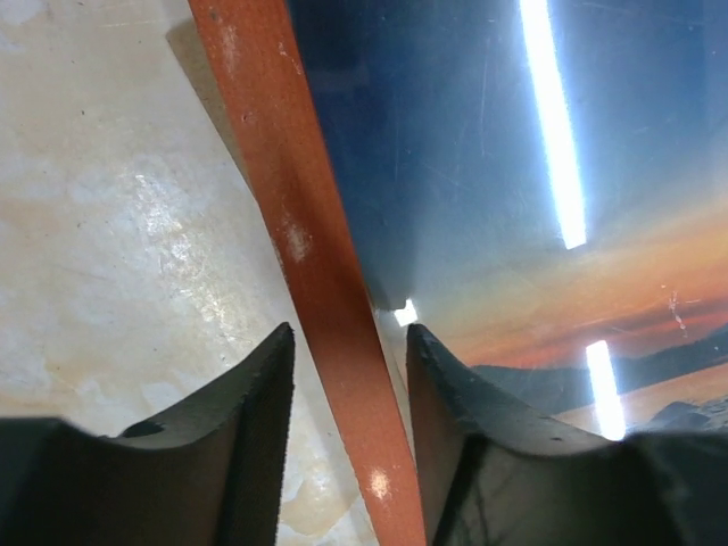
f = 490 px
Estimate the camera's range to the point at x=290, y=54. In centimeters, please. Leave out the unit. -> 11.5
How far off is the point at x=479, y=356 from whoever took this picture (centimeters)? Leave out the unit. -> 17.8
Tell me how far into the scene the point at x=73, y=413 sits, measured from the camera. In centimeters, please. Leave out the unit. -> 17.5
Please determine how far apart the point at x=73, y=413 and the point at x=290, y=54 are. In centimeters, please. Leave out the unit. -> 14.8
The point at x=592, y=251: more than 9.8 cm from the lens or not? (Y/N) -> Y
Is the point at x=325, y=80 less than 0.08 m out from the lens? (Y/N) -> N
